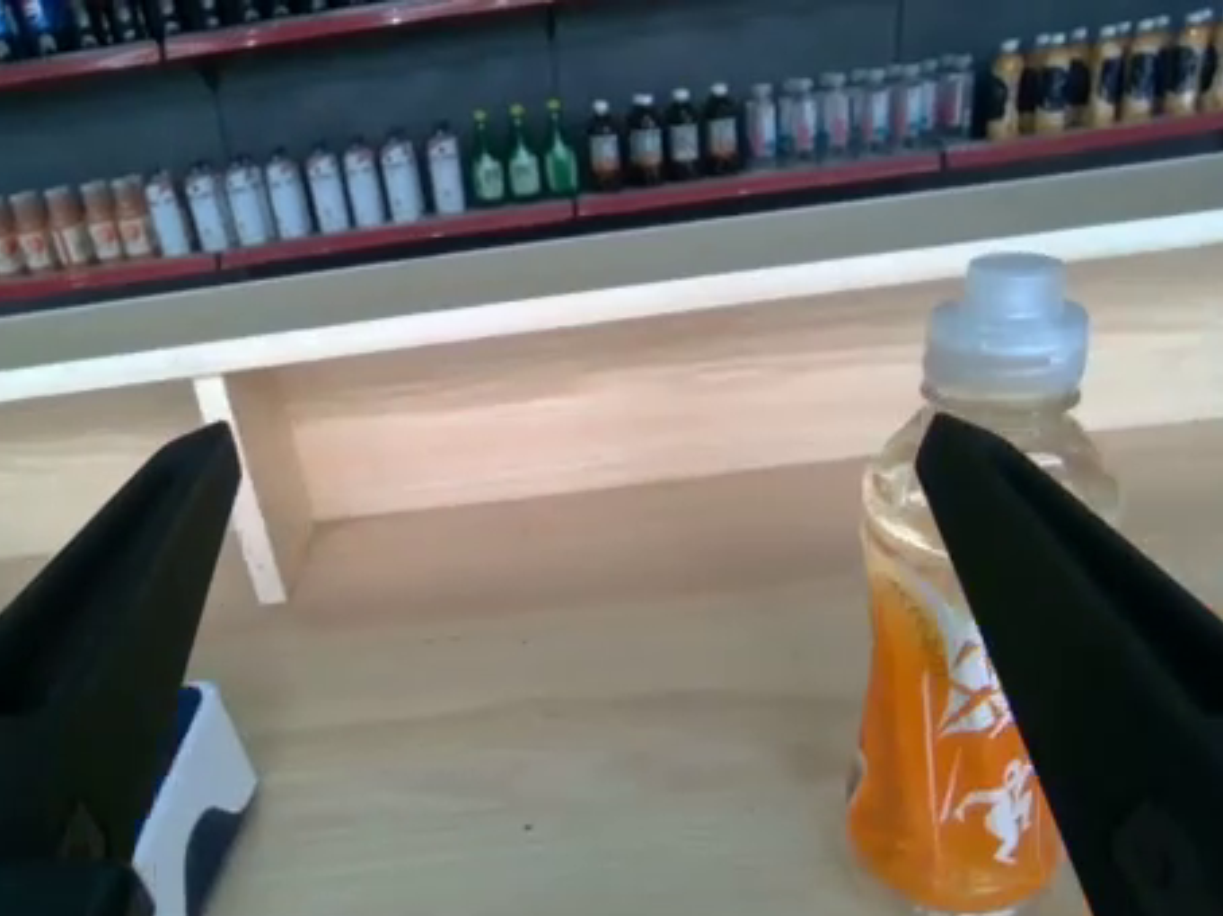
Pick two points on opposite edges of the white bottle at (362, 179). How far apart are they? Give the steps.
Physical size: about 18.7 cm
Endpoints: (356, 138), (370, 226)
Apparent size = sqrt((370 - 356)^2 + (226 - 138)^2) = 89 px
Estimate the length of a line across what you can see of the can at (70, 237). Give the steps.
Physical size: about 15.9 cm
Endpoints: (58, 188), (77, 264)
Apparent size = sqrt((77 - 58)^2 + (264 - 188)^2) = 78 px
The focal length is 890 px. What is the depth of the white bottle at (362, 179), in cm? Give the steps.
Depth = focal length * physical size / apparent size = 890 * 18.7 / 89 = 187.0 cm
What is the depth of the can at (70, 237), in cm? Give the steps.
Depth = focal length * physical size / apparent size = 890 * 15.9 / 78 = 181.4 cm
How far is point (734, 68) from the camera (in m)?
1.89
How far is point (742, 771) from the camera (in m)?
0.37
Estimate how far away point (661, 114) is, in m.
1.79
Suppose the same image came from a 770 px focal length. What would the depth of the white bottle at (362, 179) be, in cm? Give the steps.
Depth = focal length * physical size / apparent size = 770 * 18.7 / 89 = 161.8 cm
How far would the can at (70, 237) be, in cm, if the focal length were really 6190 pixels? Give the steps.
Depth = focal length * physical size / apparent size = 6190 * 15.9 / 78 = 1261.8 cm
